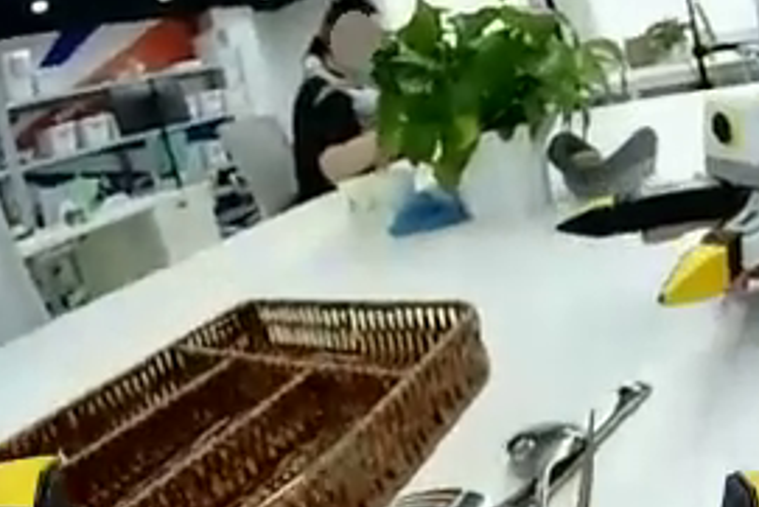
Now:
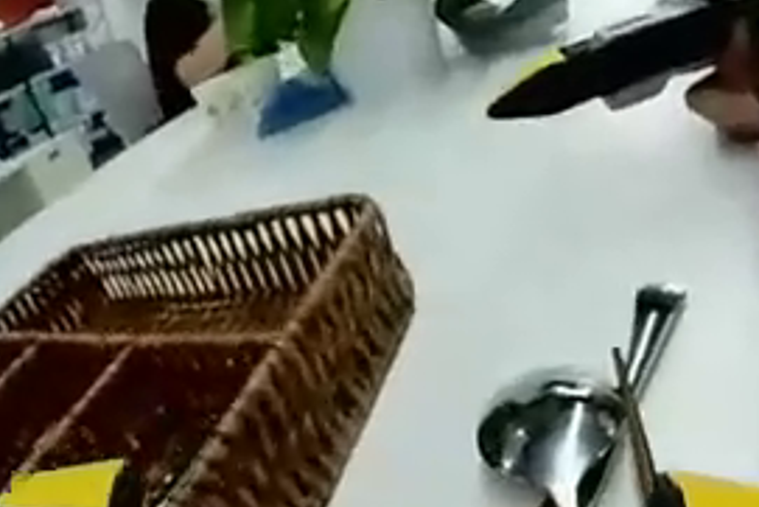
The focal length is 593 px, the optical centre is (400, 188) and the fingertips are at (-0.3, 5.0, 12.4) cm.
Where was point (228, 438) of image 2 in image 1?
[368, 426]
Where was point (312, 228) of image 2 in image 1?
[432, 317]
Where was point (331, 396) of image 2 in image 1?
[431, 414]
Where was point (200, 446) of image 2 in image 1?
[340, 435]
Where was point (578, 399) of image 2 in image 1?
[567, 431]
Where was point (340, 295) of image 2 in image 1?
[446, 359]
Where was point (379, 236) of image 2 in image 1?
[474, 330]
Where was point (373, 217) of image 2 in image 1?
[473, 317]
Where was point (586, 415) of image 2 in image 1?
[571, 442]
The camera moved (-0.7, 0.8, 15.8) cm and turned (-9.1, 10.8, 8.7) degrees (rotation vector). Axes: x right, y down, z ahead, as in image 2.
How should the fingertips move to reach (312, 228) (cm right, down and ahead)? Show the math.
Match in image 1: (432, 317)
Lens distortion: too large to triangulate
Depth ≈ 28.1 cm
Right of the camera = (x − centre x) × depth ÷ focal length = (312 − 400) × 28.1 ÷ 593 = -4.2 cm
Down from the camera = (y − centre y) × depth ÷ focal length = (228 − 188) × 28.1 ÷ 593 = 1.9 cm
Offset = (right, down, depth) − fingertips = (-4.2, 1.9, 28.1) − (-0.3, 5.0, 12.4) = (-3.9, -3.1, 15.7) cm
Between the fingers? no
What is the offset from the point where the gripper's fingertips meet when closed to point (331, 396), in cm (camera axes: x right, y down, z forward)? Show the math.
Match in image 1: (431, 414)
Lens distortion: too large to triangulate
Depth ≈ 19.5 cm
Right of the camera ≈ -2.4 cm
Down from the camera ≈ 7.2 cm
Offset = (right, down, depth) − fingertips = (-2.4, 7.2, 19.5) − (-0.3, 5.0, 12.4) = (-2.1, 2.2, 7.1) cm
Between the fingers? no
